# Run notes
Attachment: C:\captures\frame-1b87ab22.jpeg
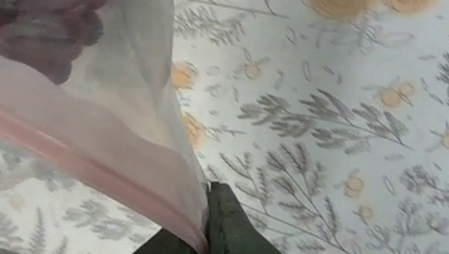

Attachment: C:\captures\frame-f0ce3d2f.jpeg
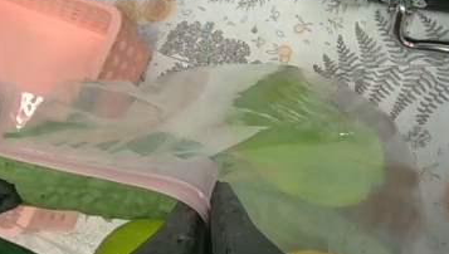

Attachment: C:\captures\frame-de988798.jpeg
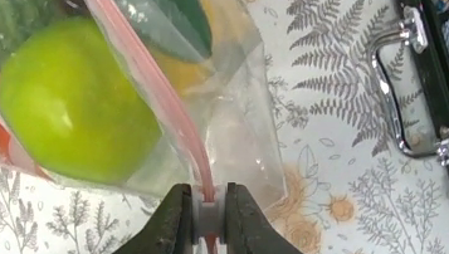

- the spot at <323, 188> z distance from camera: 17.1 inches
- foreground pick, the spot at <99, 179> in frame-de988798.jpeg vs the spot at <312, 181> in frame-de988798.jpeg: the spot at <99, 179> in frame-de988798.jpeg
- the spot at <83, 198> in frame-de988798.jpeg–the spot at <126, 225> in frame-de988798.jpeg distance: 1.5 inches
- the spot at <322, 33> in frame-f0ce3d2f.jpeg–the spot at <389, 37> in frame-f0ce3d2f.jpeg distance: 2.2 inches
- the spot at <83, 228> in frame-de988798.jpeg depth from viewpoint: 15.6 inches
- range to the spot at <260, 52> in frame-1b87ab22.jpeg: 13.9 inches
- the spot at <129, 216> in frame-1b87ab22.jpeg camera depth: 14.7 inches
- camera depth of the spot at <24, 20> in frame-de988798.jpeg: 8.8 inches
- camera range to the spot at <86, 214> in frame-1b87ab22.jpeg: 14.8 inches
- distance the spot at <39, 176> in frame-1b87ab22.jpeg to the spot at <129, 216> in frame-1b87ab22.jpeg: 2.8 inches
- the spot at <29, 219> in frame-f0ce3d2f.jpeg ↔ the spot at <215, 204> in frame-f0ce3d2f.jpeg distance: 17.7 inches
